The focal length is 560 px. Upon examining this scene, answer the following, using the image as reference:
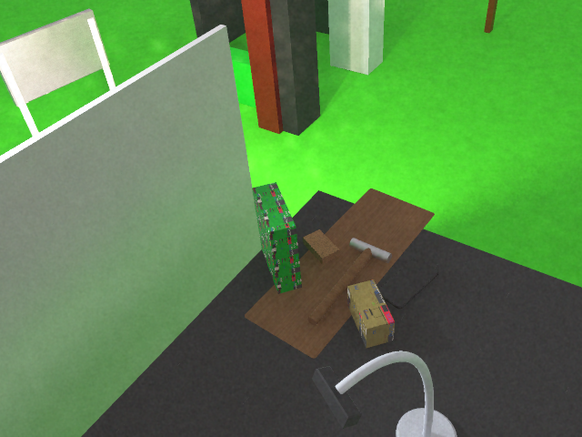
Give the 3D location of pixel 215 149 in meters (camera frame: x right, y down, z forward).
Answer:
(-0.219, -0.198, 1.624)

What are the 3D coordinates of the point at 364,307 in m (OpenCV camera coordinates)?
(0.161, 0.195, 1.229)

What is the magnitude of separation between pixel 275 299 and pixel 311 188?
134.3 cm

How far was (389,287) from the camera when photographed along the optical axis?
134.6 centimetres

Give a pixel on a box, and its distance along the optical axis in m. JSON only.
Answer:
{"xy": [370, 313], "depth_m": 1.215}

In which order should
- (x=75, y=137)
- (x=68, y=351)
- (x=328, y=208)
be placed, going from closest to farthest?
1. (x=75, y=137)
2. (x=68, y=351)
3. (x=328, y=208)

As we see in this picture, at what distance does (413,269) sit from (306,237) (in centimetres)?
28.6

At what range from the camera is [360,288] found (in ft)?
4.166

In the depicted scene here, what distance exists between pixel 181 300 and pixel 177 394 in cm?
57.2

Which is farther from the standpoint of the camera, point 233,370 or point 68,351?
point 68,351

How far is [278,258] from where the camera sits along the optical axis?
4.224 ft

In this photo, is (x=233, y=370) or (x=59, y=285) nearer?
(x=233, y=370)

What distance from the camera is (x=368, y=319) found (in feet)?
3.951

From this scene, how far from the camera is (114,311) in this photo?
1500mm

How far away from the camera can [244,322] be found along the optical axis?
51.67 inches

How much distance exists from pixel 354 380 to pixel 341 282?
22.04 inches

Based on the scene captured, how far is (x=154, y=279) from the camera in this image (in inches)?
62.69

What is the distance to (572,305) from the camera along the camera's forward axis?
50.12 inches
